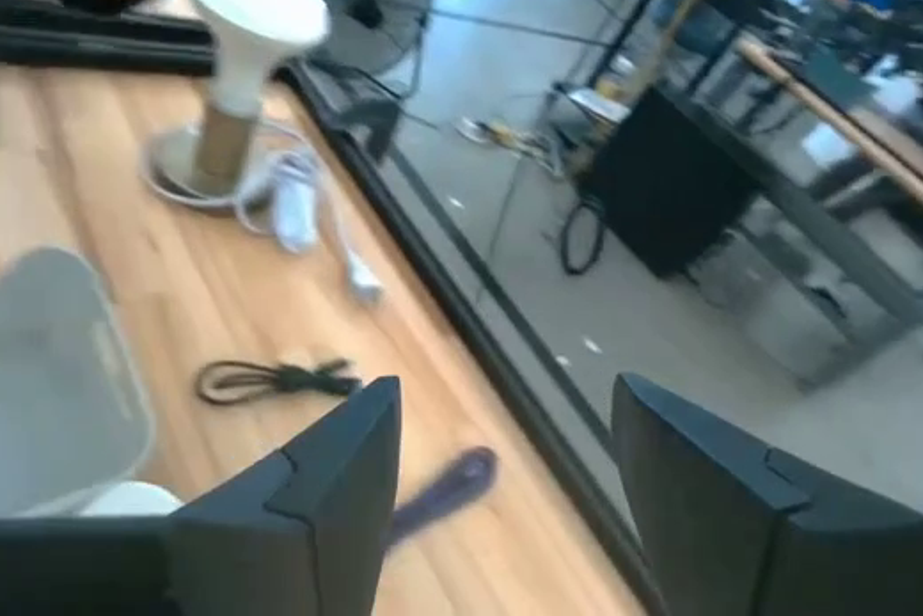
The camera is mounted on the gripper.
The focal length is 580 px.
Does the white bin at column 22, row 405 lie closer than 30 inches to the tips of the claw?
yes
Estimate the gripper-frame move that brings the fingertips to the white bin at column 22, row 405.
left 9.8 inches, then down 4.2 inches, then forward 6.9 inches
